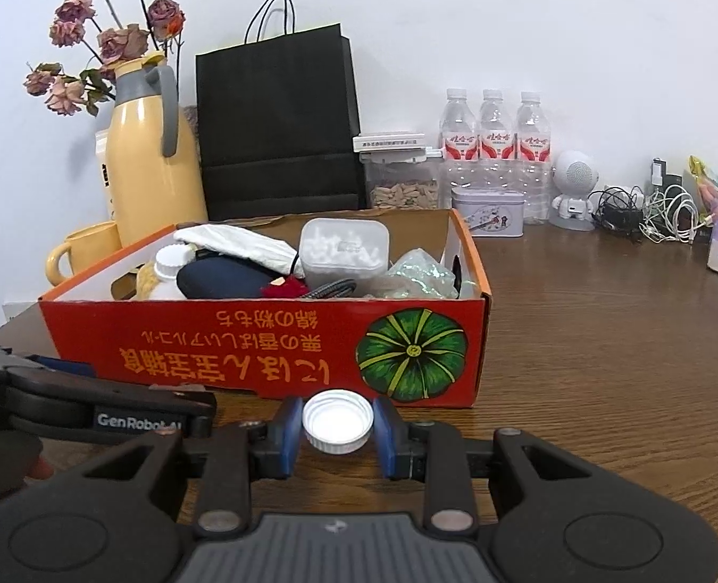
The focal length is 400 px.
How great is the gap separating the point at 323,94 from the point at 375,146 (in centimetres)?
12.1

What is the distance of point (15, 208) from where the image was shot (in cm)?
79.6

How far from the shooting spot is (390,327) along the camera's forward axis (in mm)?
202

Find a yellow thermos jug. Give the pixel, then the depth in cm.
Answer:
[151,178], 46.3 cm

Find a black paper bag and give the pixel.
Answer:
(278, 130)

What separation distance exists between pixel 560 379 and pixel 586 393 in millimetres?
22

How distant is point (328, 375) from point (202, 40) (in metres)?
0.716

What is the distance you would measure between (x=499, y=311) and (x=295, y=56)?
0.467 m

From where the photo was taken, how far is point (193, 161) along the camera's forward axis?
0.511 meters

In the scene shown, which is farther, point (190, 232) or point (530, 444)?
point (190, 232)

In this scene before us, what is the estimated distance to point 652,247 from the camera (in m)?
0.496

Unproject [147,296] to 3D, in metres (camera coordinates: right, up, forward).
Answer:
(-0.189, -0.003, 0.319)

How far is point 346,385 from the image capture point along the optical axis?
0.730ft

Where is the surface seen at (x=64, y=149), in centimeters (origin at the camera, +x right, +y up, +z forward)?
(-70.7, 35.9, 71.8)

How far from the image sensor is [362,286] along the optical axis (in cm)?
27.6

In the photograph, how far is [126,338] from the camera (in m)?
0.235

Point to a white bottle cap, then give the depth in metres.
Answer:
(337,420), 0.137 metres

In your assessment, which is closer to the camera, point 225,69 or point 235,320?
point 235,320

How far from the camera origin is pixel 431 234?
0.409 m

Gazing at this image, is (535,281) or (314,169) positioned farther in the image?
(314,169)
